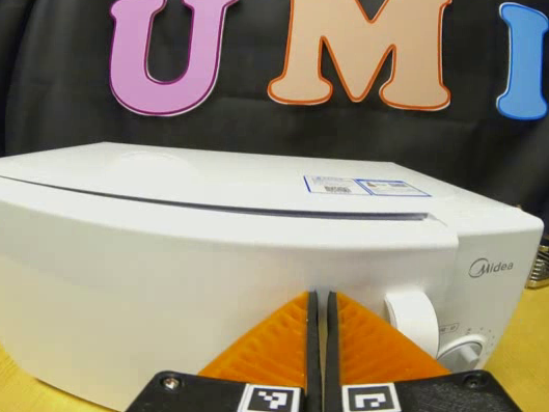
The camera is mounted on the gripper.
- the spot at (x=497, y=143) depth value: 55.2 centimetres
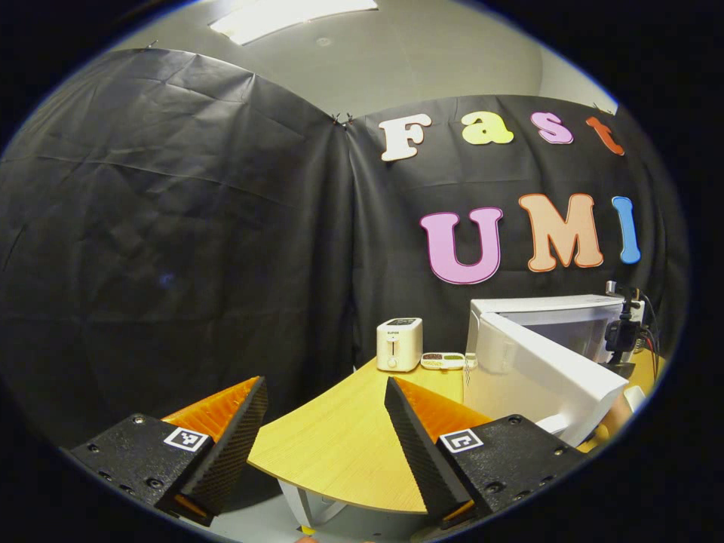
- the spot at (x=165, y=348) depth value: 32.1 centimetres
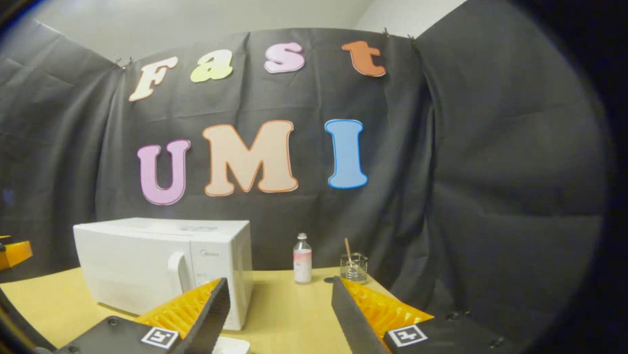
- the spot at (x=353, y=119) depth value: 87.7 centimetres
